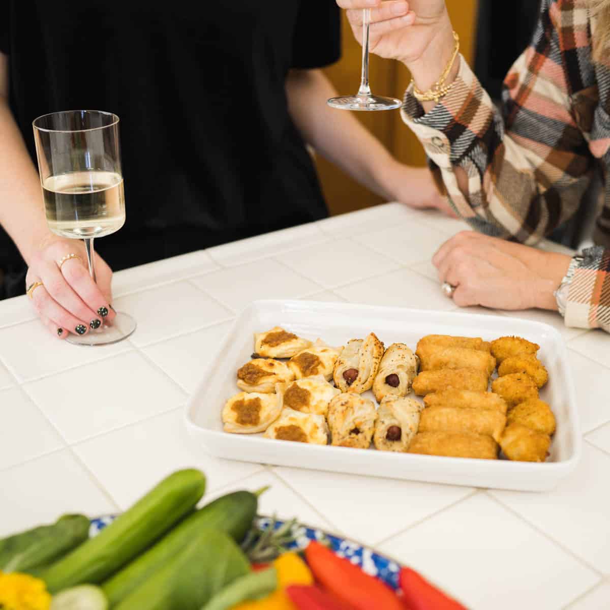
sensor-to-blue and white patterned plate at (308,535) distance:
86.3 cm
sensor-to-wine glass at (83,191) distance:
114.9 cm
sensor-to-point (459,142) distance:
142.7 cm
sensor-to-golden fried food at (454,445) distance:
97.0 cm
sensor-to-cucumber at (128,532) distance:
79.9 cm
